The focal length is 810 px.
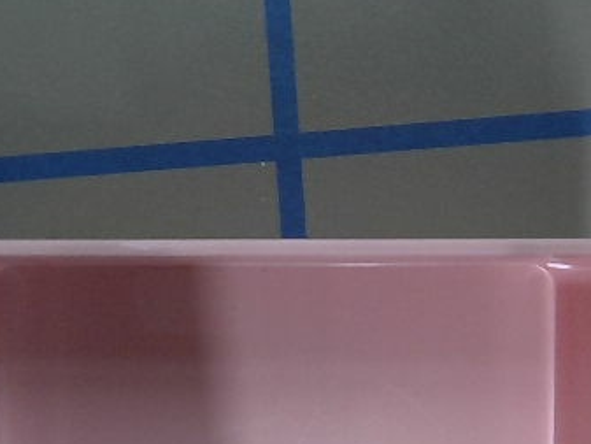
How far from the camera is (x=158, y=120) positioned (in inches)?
12.65

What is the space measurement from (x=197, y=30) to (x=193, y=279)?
0.318 ft

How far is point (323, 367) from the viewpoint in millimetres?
315

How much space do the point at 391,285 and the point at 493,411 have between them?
0.06 meters

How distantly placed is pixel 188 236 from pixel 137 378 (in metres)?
0.06

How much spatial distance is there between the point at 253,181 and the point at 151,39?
6.8cm

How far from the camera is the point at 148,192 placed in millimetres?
322

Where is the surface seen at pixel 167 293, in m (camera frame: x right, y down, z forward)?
(-0.050, 0.028, 0.318)

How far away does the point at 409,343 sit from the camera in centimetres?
31.4

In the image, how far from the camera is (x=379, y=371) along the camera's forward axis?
314 mm

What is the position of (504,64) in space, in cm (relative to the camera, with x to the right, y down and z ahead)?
(8.0, -6.1, 31.6)

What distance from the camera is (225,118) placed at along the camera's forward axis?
320 mm

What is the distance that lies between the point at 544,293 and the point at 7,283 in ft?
0.69

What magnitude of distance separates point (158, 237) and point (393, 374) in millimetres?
107

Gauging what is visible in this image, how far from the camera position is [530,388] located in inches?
12.28

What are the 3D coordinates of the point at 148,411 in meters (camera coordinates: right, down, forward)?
(-0.058, 0.075, 0.319)

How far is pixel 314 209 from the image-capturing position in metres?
0.32

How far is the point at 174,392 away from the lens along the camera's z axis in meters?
0.32
